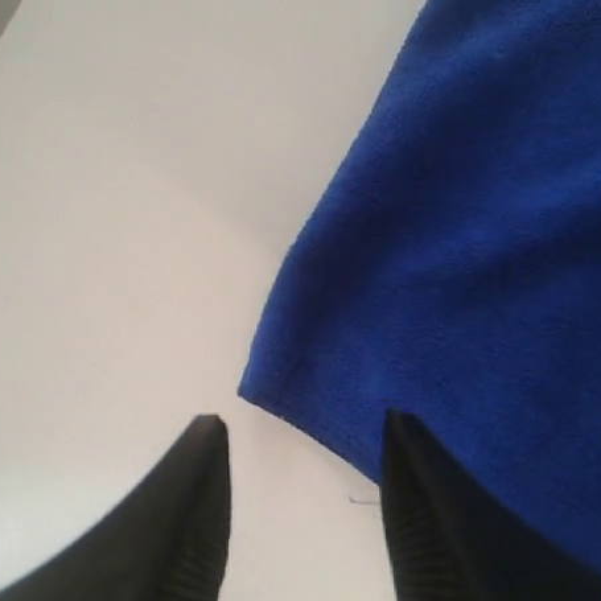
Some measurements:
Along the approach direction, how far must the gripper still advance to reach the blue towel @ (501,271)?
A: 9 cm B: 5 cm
A
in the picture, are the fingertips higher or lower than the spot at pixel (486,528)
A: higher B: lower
A
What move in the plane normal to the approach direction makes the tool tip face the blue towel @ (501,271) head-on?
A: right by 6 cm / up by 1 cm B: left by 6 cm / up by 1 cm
A
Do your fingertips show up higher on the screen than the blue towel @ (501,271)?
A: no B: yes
A
